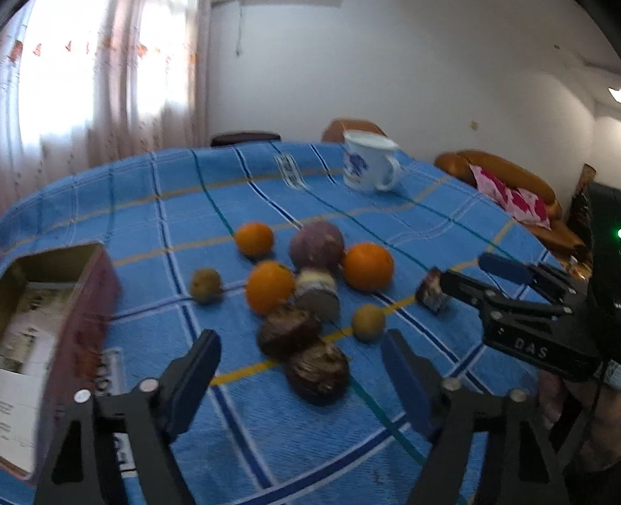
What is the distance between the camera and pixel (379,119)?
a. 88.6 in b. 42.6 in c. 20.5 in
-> a
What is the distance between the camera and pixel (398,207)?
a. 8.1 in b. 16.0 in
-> b
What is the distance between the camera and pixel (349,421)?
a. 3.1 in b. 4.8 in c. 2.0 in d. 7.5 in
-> b
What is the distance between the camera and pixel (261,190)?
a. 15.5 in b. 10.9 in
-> a
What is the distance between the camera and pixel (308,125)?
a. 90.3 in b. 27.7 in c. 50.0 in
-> a
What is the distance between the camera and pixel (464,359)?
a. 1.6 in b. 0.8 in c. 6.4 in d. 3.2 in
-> c
